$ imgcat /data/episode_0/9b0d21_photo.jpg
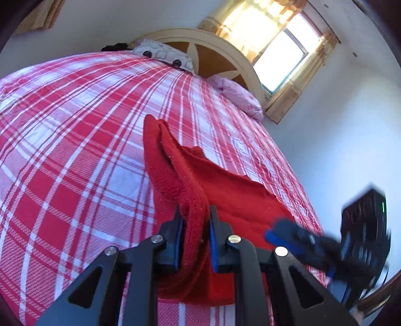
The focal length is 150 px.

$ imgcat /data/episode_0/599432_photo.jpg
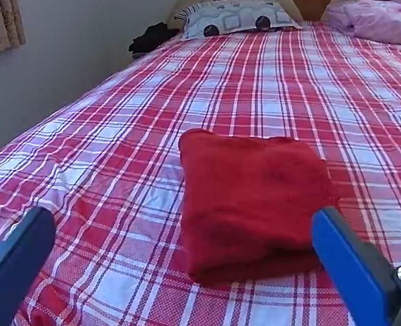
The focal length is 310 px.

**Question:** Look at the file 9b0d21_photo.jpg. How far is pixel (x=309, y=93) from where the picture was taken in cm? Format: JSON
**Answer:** {"answer_cm": 136.2}

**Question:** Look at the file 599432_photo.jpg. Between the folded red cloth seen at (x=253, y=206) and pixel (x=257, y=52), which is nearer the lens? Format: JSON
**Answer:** {"answer": "folded red cloth seen at (x=253, y=206)"}

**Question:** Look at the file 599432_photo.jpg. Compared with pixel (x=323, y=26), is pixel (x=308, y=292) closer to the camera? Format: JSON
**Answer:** {"answer": true}

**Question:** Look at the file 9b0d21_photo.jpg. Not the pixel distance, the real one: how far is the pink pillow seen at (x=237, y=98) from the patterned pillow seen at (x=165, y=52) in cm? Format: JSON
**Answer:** {"answer_cm": 68.3}

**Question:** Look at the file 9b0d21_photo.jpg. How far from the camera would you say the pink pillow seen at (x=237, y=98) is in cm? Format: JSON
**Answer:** {"answer_cm": 113.2}

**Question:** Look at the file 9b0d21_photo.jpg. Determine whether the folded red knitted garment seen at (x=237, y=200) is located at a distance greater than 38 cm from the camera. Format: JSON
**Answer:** {"answer": false}

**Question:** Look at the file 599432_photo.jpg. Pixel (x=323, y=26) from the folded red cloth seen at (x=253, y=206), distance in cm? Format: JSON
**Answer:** {"answer_cm": 142.2}

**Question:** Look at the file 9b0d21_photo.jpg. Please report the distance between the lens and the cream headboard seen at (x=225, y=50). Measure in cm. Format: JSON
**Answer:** {"answer_cm": 116.3}

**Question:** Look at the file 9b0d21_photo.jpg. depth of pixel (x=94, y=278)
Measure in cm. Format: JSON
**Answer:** {"answer_cm": 4.7}

